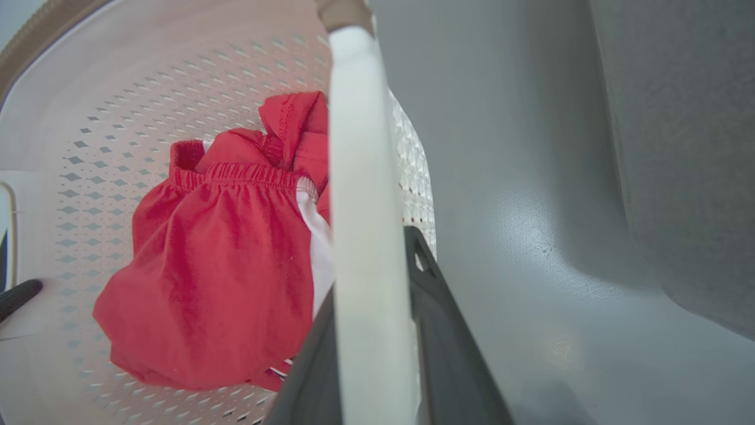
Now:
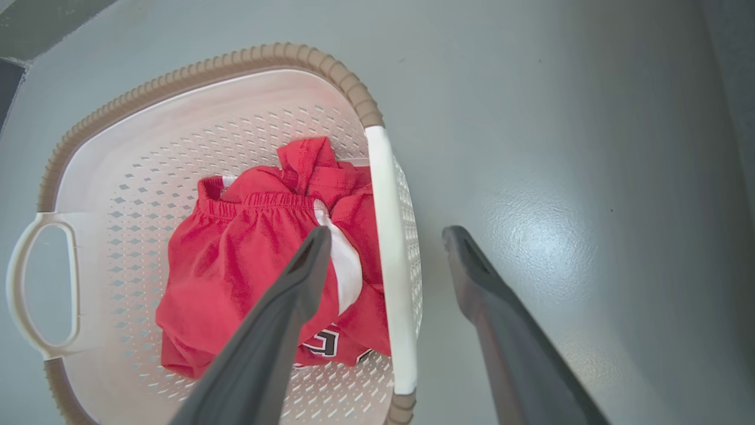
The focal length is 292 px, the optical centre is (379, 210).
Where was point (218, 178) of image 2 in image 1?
[198, 142]
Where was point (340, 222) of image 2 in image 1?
[326, 211]
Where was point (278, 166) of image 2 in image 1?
[261, 130]
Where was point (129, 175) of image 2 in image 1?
[86, 130]
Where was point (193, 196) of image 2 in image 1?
[167, 165]
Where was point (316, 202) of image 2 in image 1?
[301, 180]
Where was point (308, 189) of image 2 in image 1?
[294, 163]
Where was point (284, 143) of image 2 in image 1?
[269, 100]
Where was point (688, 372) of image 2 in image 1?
out of view
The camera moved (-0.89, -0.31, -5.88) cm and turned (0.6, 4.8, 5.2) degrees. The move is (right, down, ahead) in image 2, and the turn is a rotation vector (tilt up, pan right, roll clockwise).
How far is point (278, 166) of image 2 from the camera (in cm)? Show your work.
In image 1: (261, 130)
Lens distortion: small
With the camera's turn undone = (261, 130) rotated by (-0.6, -4.8, -5.2) degrees = (225, 143)
Disparity in x = 225 − 278 = -53 px
Pixels from centre = 225 − 379 = -154 px
Depth = (focal length × move right − pixels from centre × move ahead) ÷ disparity = (292 × (-0.89) − (-154) × (-5.88)) ÷ (-53) = (-259.88 − 905.52) ÷ (-53) = -1165.4 ÷ (-53) = 22.0 cm
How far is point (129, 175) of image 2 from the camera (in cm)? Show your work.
In image 1: (86, 130)
Lens distortion: too large to triangulate
Depth by eye ≈ 21.3 cm
